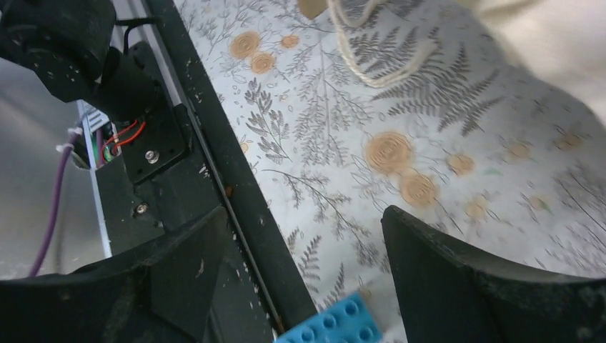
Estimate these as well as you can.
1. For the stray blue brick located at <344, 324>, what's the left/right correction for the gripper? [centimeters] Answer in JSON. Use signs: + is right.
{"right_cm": 2.4}
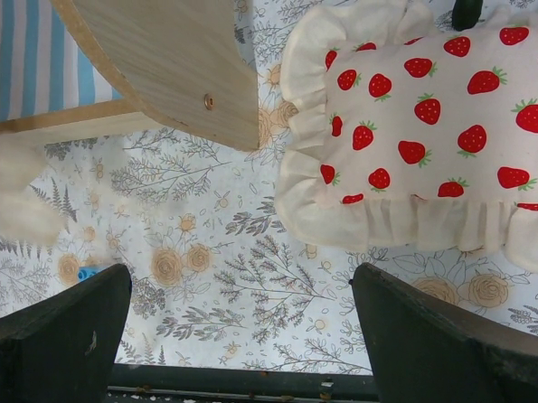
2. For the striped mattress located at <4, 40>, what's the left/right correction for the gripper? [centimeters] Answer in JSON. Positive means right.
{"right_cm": -24.7}
